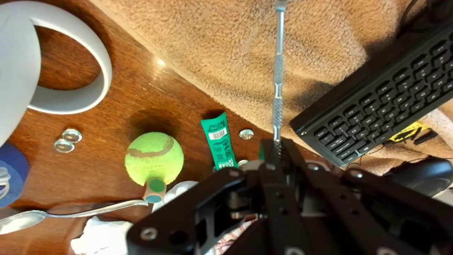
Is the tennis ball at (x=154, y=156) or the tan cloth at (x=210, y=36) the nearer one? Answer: the tan cloth
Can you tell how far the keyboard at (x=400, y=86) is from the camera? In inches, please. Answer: about 10.6 inches
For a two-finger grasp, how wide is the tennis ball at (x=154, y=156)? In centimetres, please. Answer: about 6.2 centimetres
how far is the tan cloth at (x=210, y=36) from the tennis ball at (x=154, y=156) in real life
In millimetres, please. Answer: about 133 millimetres
